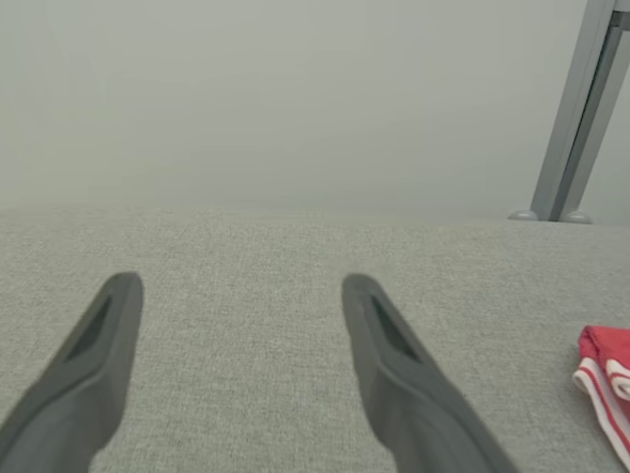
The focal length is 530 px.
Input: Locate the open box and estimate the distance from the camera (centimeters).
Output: No open box in view, so I can't say.
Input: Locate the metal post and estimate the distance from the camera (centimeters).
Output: (601, 65), 66.0 centimetres
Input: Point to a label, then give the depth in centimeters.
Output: I'd need a view that shows the label, and this one doesn't.
